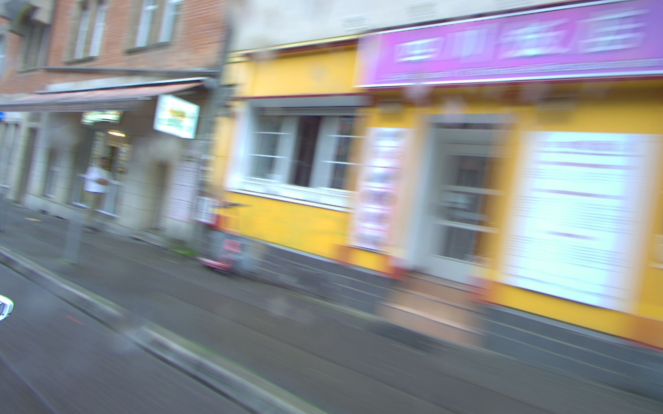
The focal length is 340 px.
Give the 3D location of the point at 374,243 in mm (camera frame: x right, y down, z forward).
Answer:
(581, 358, 4758)

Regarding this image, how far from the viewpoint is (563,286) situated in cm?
361

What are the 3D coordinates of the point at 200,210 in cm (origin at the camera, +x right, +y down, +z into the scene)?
(-255, -11, 656)

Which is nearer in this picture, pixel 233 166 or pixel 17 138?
pixel 233 166

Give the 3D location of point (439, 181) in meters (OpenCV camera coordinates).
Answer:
(1.78, -0.55, 5.69)

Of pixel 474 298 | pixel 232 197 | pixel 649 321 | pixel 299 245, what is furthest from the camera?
pixel 232 197

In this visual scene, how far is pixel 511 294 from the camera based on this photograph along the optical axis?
387 cm

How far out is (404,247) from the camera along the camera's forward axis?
465 cm

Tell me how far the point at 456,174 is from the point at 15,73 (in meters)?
17.5

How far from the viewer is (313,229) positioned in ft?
17.6

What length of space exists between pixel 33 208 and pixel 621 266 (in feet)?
50.0

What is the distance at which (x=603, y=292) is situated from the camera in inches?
135

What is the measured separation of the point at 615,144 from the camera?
349 cm

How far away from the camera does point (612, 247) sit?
3.42m

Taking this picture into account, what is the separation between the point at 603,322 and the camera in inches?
135

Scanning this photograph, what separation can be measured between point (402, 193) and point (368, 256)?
38.6 inches

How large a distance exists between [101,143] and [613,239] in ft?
38.6

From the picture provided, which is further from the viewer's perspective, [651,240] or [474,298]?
[474,298]

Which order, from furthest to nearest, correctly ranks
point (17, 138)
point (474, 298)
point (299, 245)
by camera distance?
point (17, 138) > point (299, 245) > point (474, 298)

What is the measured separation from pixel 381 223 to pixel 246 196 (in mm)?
2694

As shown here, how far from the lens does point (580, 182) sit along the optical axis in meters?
3.63

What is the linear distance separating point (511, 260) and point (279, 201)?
365 cm

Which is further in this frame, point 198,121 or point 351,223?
point 198,121
